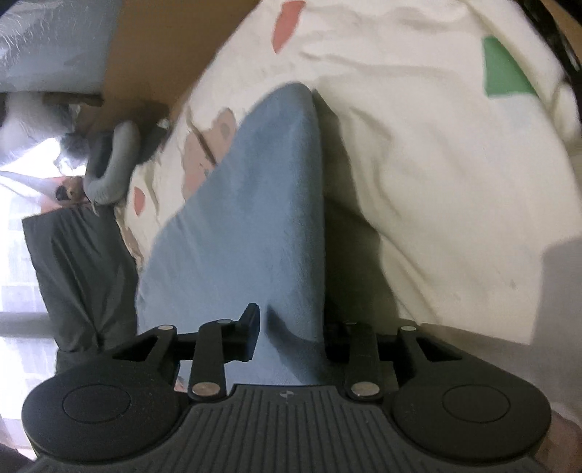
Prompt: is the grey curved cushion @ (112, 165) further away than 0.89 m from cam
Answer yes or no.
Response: No

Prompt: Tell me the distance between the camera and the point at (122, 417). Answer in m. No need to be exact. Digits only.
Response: 0.04

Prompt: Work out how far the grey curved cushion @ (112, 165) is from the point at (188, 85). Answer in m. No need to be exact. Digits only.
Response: 0.32

